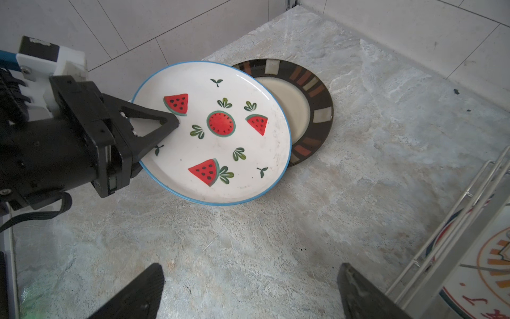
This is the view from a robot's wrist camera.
(1) Hey, can you tell me whether the gripper is to the left of the dark striped plate at <317, 110>?
1. No
2. Yes
Solution: 2
(2) Judging by the camera view, is the white watermelon plate at <215, 132> within 100 millimeters of the gripper's fingertips, straight-line?
1. Yes
2. No
Solution: 2
(3) In the photo, which way is away from the dark striped plate at <317, 110> for the gripper, vertically speaking?
1. up
2. down
Solution: 2
